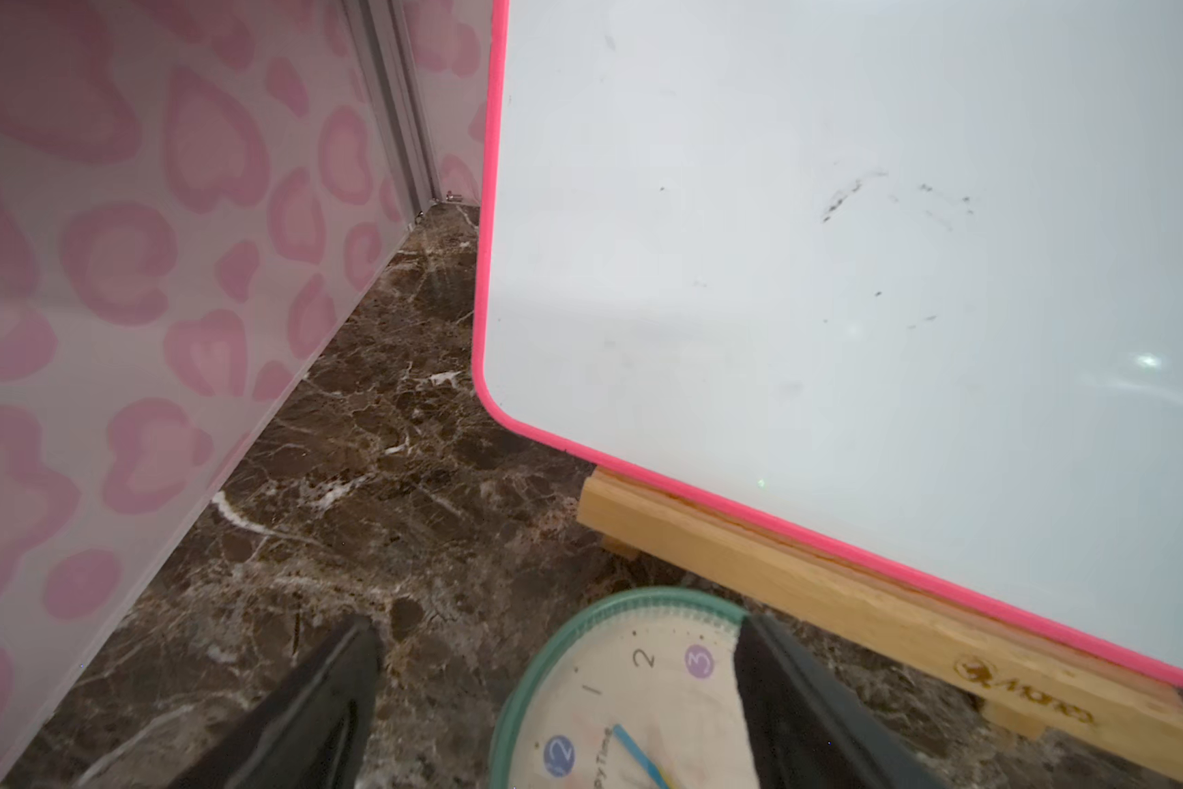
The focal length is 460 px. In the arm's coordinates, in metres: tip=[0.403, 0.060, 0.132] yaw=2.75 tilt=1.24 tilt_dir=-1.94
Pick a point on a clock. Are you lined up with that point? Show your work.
Clock: pixel (625, 721)
Where the gripper would land if it went straight down: (568, 721)
Gap right in the picture ≈ 0.019 m
Gap up in the picture ≈ 0.000 m
Picture right, in the arm's axes = (cos(yaw), sin(yaw)) = (cos(2.75), sin(2.75)) = (-0.924, 0.382)
Picture up, in the arm's axes = (-sin(yaw), cos(yaw)) = (-0.382, -0.924)
Move = gap right * picture right + gap up * picture up = 0.019 * (-0.924, 0.382) + 0.000 * (-0.382, -0.924) = (-0.018, 0.007) m
New position = tip + move = (0.403, 0.060) + (-0.018, 0.007) = (0.385, 0.067) m
Length of the move = sqrt((-0.018)^2 + 0.007^2) = 0.019 m
Lined up (within 0.02 m)? 0.019 < 0.02, so yes
